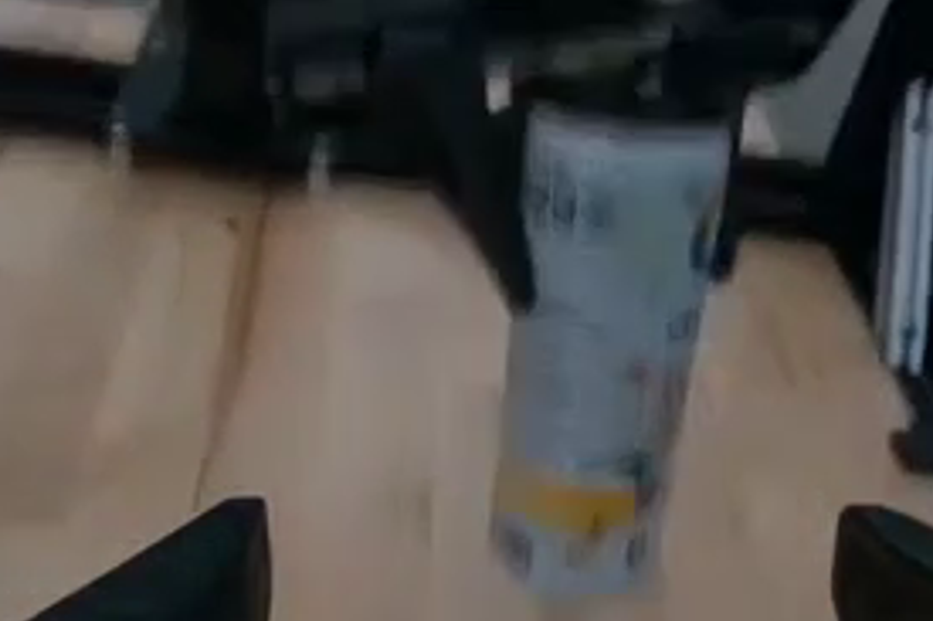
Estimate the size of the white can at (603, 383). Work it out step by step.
Real span ≈ 14.2 cm
Edges: (583, 591), (630, 121)
Span in the image = √((630 − 583)² + (591 − 121)²) = 472 px
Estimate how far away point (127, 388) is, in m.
0.471
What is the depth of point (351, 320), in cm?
53.4
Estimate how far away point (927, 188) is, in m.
0.597
